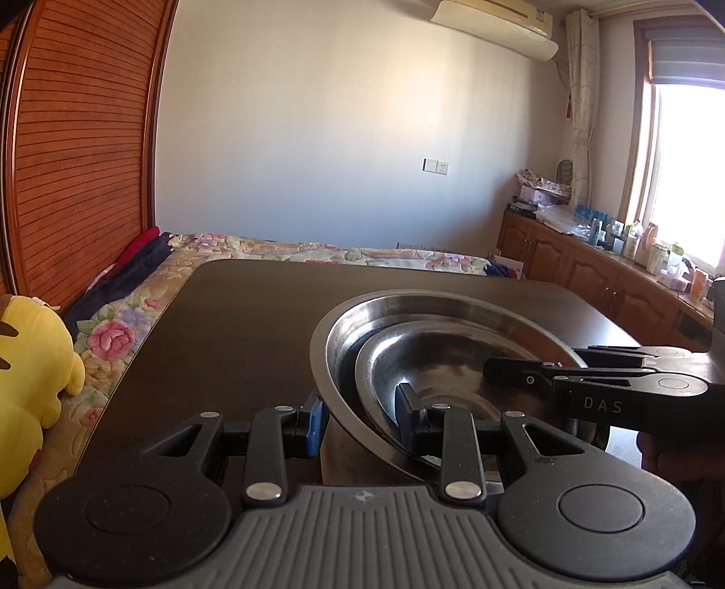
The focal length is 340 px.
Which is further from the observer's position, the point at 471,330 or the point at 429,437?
the point at 471,330

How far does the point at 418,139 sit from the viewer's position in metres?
1.914

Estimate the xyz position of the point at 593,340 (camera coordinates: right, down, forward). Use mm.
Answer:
(331, 36, 412)

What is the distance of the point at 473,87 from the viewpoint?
5.805 ft

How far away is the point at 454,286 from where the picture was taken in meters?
0.501

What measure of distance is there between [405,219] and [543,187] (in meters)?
0.955

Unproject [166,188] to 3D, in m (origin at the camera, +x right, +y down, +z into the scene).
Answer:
(-1.299, -0.823, 1.801)

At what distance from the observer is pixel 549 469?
63mm

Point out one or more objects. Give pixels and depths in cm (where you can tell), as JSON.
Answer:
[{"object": "dark wooden table", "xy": [254, 326], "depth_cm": 32.8}, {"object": "floral bed", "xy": [317, 254], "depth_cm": 135.0}, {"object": "yellow plush toy", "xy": [27, 363]}]

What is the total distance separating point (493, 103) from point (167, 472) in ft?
8.080

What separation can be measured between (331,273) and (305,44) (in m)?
1.924

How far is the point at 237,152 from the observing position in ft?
5.888

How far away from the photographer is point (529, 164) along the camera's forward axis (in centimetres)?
204.9

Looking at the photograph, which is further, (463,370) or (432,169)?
(432,169)

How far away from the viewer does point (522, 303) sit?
485mm

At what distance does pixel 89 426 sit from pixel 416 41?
238.7cm

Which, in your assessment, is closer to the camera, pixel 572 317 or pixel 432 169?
pixel 572 317

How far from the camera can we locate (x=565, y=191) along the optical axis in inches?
72.64
